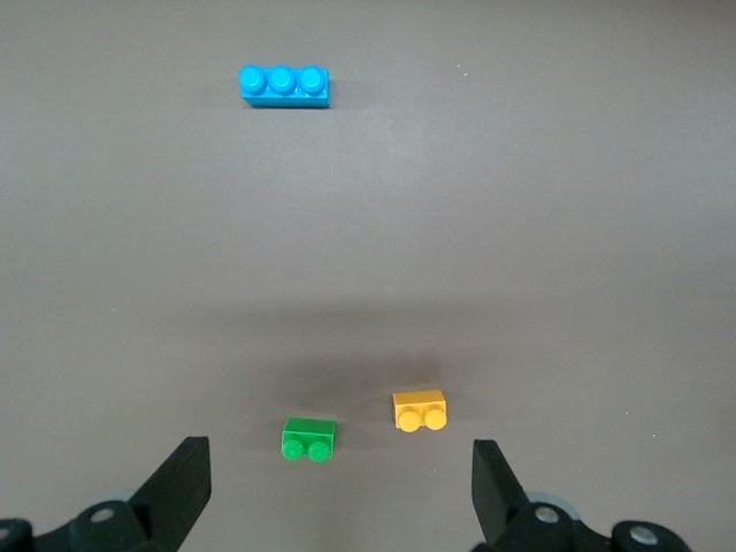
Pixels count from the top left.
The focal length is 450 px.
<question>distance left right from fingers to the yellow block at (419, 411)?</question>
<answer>Right: 0.068 metres.</answer>
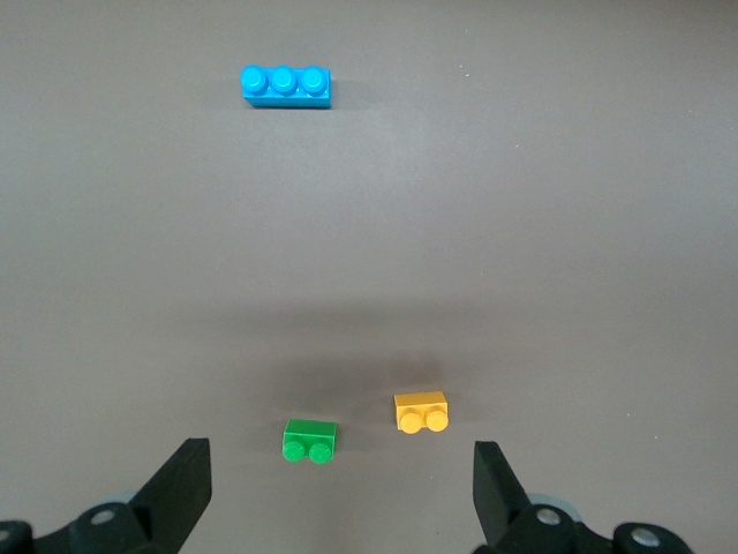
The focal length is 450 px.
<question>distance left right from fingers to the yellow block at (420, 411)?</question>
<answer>Right: 0.068 metres.</answer>
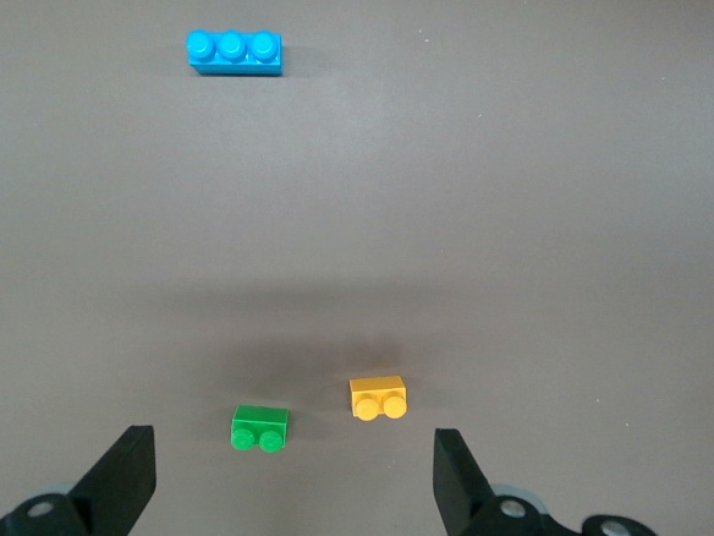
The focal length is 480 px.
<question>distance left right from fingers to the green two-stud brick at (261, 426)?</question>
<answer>Left: 0.065 metres.</answer>
